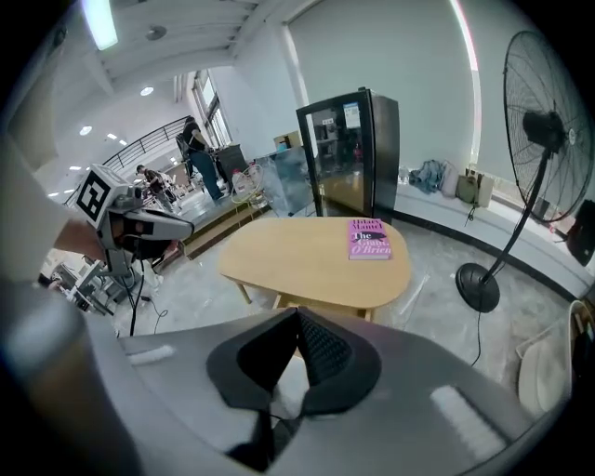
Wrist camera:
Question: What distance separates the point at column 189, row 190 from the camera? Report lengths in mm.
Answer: 4469 mm

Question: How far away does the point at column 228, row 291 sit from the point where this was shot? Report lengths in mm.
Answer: 1137 mm

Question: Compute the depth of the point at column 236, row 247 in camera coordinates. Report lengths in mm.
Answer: 803 mm

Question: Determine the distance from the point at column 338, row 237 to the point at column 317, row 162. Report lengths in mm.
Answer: 452 mm

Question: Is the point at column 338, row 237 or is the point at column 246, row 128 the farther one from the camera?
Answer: the point at column 246, row 128

